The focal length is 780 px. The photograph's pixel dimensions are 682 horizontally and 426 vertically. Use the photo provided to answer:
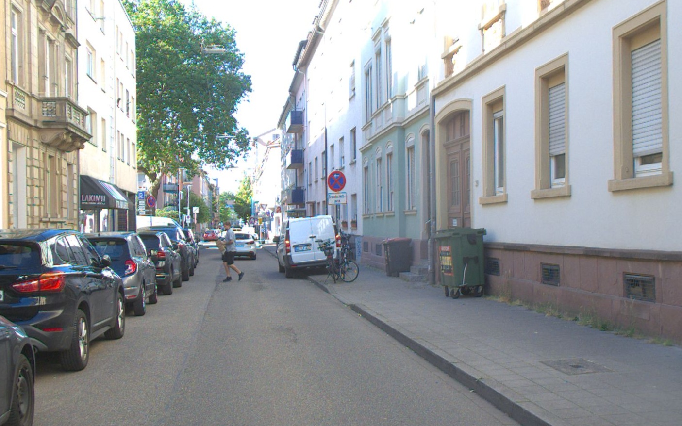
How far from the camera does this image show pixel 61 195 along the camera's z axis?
1099 inches

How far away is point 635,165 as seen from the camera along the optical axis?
34.8ft

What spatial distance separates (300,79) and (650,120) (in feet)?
163

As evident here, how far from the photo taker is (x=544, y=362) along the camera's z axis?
8379 mm

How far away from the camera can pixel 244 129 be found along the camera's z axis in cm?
7778

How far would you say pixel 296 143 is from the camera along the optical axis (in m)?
65.2

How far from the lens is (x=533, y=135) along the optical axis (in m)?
13.8

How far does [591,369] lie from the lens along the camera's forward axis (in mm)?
7836

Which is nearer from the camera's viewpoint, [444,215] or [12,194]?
[444,215]

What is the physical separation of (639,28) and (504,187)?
5827 millimetres

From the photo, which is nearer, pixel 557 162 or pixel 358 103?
pixel 557 162

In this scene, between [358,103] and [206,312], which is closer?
[206,312]

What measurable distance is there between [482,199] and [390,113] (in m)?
9.37

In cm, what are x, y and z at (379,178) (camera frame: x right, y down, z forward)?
(135, -117, 2768)

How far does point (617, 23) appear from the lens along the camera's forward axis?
1083 centimetres

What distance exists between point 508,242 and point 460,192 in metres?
4.15

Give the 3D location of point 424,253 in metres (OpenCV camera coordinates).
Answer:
(2.33, 1.08, 21.98)

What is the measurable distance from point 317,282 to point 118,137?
77.5ft

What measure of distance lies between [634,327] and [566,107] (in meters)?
3.96

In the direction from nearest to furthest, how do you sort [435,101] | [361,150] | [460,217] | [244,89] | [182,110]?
[460,217]
[435,101]
[361,150]
[182,110]
[244,89]

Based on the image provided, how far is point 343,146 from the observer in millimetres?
38398

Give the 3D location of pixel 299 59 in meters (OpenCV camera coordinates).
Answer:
(-3.19, -11.26, 60.59)

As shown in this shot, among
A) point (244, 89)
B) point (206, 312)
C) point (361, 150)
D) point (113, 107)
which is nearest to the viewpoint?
point (206, 312)
